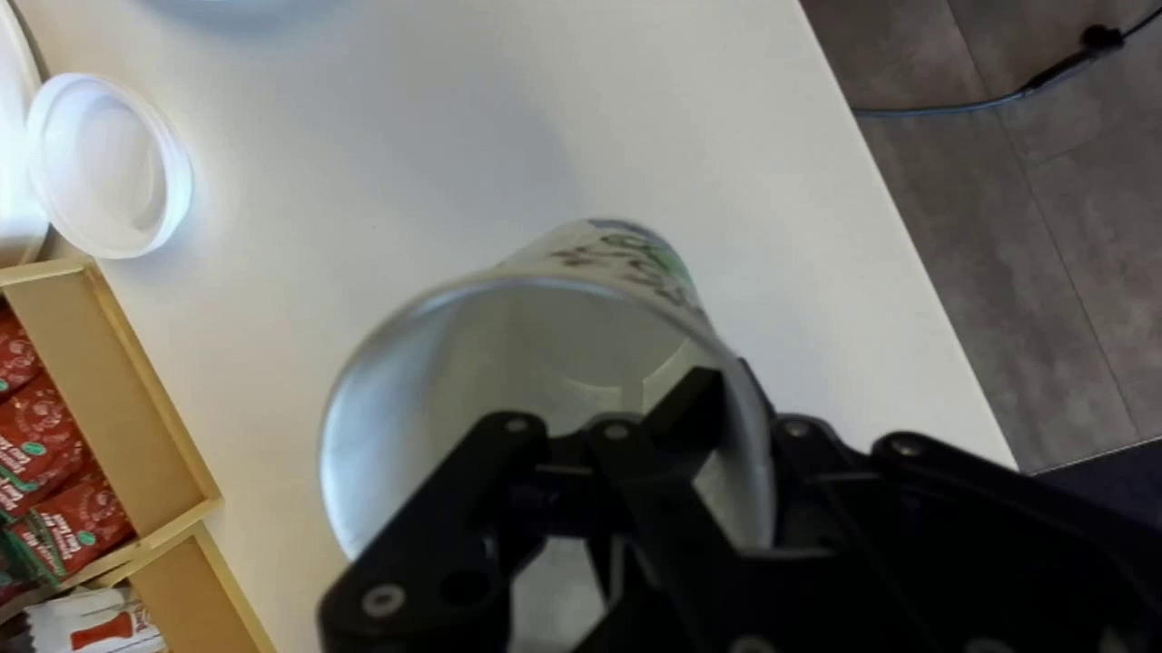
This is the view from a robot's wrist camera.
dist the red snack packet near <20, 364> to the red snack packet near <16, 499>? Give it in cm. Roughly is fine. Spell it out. seven centimetres
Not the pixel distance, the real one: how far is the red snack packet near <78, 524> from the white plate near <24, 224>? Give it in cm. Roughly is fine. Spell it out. sixteen centimetres
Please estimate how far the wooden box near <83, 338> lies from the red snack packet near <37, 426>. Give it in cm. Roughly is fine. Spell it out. five centimetres
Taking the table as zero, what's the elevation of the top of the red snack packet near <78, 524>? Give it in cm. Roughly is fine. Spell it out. eight centimetres
